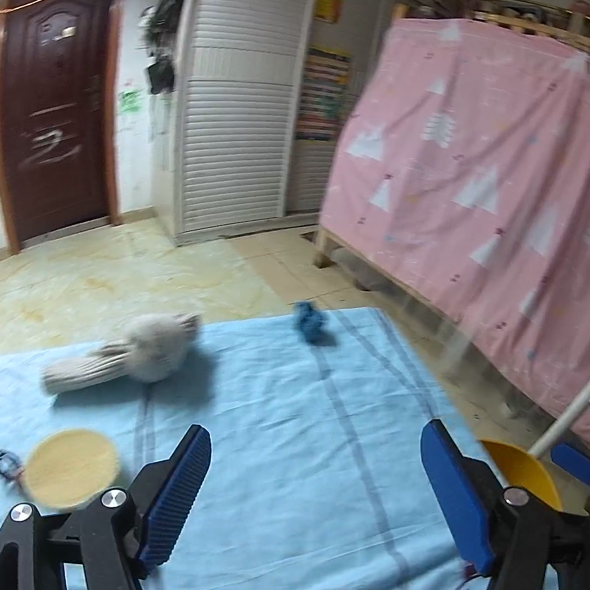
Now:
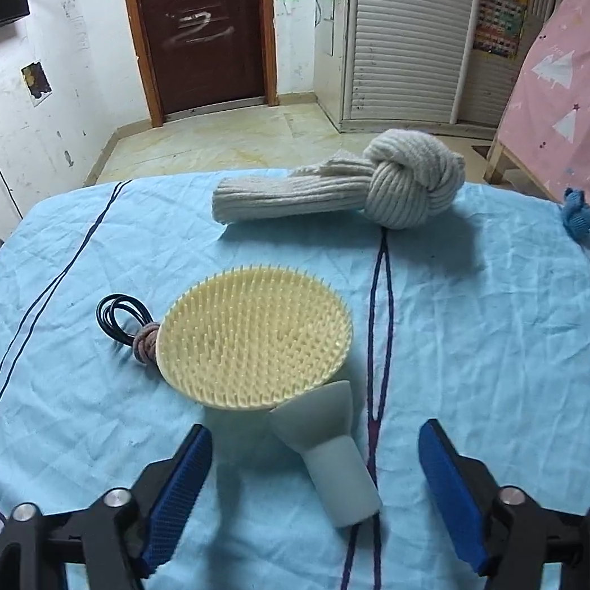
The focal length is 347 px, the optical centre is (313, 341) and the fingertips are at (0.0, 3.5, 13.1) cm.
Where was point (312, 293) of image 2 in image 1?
[98, 441]
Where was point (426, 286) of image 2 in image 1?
[173, 418]
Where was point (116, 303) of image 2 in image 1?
[0, 456]
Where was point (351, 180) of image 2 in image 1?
[117, 358]
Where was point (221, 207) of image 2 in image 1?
[48, 386]
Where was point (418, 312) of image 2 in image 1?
[167, 438]
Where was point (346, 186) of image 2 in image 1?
[115, 362]
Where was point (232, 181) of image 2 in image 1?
[51, 367]
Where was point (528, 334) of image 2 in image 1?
[249, 434]
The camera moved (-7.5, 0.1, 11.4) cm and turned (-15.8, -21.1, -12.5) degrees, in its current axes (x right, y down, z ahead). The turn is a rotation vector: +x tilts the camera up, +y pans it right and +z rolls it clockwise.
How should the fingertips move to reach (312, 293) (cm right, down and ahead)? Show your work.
Same point in image 1: (98, 441)
Lens distortion: too large to triangulate
Estimated depth: about 14.6 cm
Right of the camera = (x - centre x) * depth / focal length = (312 - 313) * 14.6 / 347 = 0.0 cm
Down from the camera = (y - centre y) * depth / focal length = (293 - 341) * 14.6 / 347 = -2.0 cm
Offset = (right, down, depth) - fingertips = (0.0, -2.0, 14.6) - (0.0, 3.5, 13.1) = (0.0, -5.5, 1.5) cm
Between the fingers? no
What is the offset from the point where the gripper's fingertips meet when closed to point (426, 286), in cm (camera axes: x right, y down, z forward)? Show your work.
Same point in image 1: (173, 418)
Lens distortion: too large to triangulate
Estimated depth: about 17.6 cm
Right of the camera: about 6.0 cm
Down from the camera: about -2.9 cm
Offset = (right, down, depth) - fingertips = (6.0, -2.9, 17.6) - (0.0, 3.5, 13.1) = (6.0, -6.4, 4.5) cm
Between the fingers? no
